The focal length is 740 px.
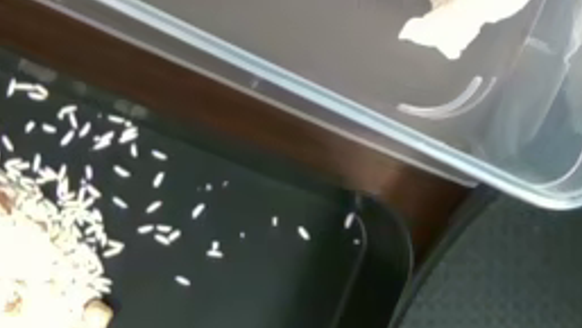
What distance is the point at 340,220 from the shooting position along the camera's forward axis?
0.317 metres

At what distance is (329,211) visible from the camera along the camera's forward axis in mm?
316

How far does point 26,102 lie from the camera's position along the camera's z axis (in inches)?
11.85

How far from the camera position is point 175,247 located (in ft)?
1.018

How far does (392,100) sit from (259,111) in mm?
57

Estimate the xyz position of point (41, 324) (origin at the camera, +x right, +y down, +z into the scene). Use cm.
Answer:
(-9.9, 6.4, 30.4)

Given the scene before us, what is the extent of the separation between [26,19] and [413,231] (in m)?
0.185

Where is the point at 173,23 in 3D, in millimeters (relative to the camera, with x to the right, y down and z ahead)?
(-45, -55, 289)

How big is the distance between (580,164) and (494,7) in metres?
0.086

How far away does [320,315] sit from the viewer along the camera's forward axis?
0.319 meters

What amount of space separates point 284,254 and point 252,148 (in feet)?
0.154

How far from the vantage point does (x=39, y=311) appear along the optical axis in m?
0.304

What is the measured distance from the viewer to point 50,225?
0.303 meters

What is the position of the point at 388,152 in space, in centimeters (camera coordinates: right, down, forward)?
(4.3, -0.5, 31.9)

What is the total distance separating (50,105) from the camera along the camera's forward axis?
0.991ft

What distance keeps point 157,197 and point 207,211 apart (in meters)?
0.021

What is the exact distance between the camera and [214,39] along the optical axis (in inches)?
11.55
